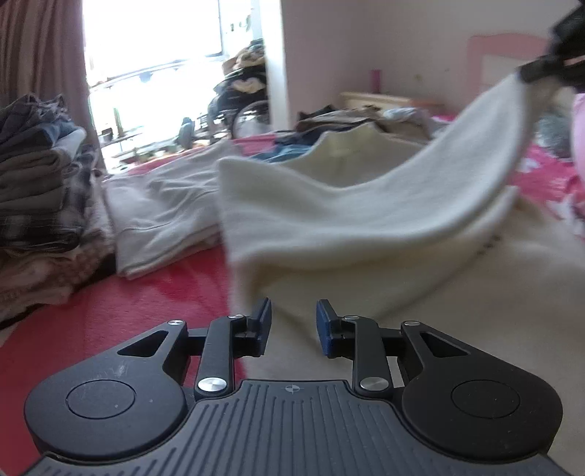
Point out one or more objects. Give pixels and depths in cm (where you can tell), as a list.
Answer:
- pale grey garment (165, 209): 35.9 cm
- red bedspread (128, 304): 22.6 cm
- cream sweater (366, 234)

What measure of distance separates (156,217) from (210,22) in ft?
10.625

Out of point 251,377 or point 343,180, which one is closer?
point 251,377

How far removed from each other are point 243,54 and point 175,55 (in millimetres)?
1308

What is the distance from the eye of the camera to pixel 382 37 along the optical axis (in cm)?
151.9

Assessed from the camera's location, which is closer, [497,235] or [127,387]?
[127,387]

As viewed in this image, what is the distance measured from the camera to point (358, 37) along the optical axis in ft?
5.006

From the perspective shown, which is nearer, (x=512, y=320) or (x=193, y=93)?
(x=512, y=320)

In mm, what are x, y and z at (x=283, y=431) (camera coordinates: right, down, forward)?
(-2, 39, 46)

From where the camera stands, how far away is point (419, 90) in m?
1.502

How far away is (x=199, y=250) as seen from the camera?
0.296m

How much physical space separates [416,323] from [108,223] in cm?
35.1

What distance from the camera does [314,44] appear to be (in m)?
1.468

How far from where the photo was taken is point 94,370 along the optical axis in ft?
0.181

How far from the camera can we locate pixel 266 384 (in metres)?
0.062

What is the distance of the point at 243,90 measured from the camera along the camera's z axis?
5.955 ft

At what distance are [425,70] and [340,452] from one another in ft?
6.422

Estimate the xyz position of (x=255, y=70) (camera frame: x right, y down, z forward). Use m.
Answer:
(-0.296, -1.258, 1.738)
